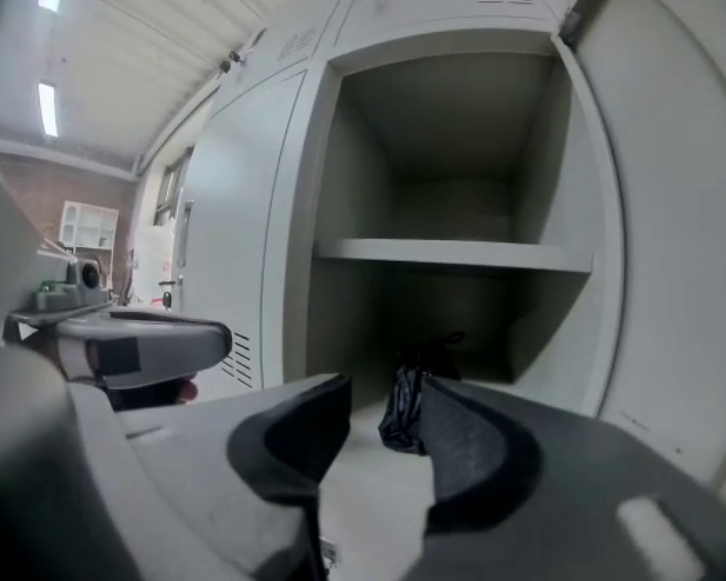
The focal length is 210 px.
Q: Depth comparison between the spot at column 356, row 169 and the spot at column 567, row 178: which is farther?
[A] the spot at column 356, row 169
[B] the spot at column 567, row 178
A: [A]
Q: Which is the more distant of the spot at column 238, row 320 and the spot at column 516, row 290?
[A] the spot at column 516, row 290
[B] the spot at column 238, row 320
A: [A]
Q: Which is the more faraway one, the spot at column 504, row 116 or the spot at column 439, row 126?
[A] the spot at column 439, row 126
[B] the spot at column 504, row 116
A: [A]
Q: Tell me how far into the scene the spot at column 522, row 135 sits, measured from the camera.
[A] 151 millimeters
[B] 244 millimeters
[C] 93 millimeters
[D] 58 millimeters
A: [B]
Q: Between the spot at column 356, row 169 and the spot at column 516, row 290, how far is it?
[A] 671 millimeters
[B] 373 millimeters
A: [B]
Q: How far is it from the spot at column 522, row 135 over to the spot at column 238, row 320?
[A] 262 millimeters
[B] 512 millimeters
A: [B]
